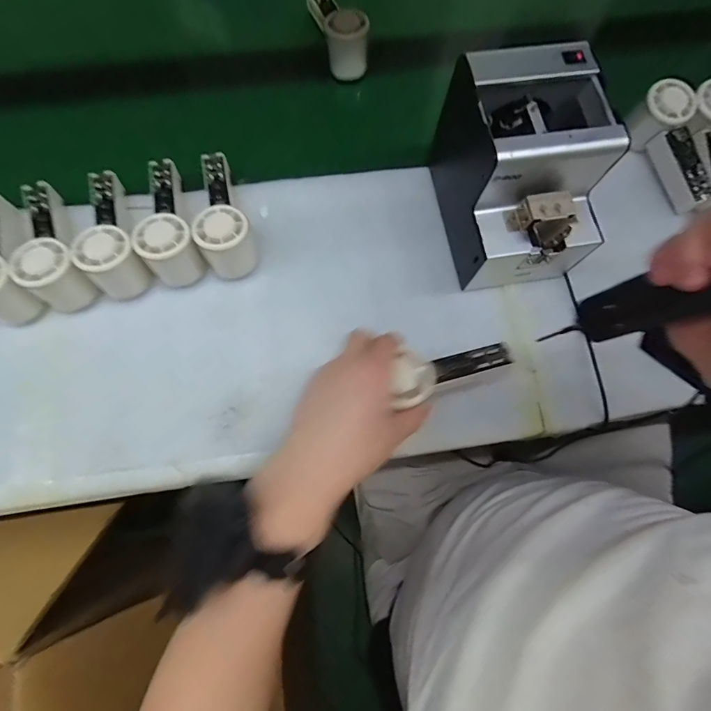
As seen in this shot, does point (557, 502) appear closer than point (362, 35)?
Yes

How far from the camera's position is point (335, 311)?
446mm

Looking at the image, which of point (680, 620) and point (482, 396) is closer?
point (680, 620)

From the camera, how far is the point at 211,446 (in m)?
0.401

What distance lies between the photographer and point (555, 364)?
421 mm

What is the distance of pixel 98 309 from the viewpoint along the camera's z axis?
0.436m

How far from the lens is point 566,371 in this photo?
1.382ft

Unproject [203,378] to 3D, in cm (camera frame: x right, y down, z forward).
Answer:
(-16.4, 2.5, 41.6)

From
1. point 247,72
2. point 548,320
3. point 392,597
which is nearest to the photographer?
point 548,320

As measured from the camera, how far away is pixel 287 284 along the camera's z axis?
449mm

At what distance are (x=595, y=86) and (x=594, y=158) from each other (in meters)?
0.070

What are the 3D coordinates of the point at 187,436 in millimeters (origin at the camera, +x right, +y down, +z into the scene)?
(-175, 83, 402)

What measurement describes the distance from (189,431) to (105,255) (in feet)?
0.637

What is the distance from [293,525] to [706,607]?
0.230 metres

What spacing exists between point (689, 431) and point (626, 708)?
537 mm

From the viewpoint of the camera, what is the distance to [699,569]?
22.9 centimetres

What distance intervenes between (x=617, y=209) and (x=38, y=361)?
769mm

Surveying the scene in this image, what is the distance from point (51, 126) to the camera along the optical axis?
71.9 cm

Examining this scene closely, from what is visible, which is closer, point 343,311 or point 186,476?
point 186,476

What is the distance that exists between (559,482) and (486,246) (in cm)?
25.3

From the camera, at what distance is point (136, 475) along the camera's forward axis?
0.391 meters

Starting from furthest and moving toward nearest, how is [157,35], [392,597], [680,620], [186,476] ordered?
[157,35], [392,597], [186,476], [680,620]

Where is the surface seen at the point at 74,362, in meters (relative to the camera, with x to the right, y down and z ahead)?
(-0.304, 0.007, 0.419)
